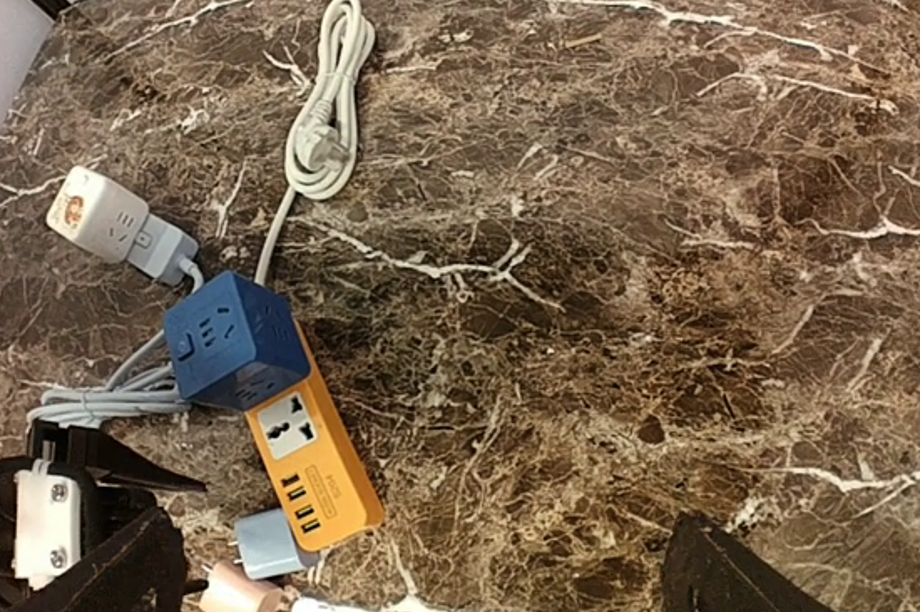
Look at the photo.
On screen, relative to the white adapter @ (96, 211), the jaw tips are lower.
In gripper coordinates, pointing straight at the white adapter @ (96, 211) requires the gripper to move down.
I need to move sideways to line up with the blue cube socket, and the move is 10 centimeters to the left.
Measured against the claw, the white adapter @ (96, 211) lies left.
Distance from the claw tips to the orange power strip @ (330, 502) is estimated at 24 centimeters.
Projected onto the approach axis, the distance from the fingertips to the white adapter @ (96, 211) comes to 30 centimeters.
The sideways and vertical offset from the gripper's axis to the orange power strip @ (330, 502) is 6 centimeters to the left and 17 centimeters down.
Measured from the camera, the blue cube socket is 30 centimeters away.
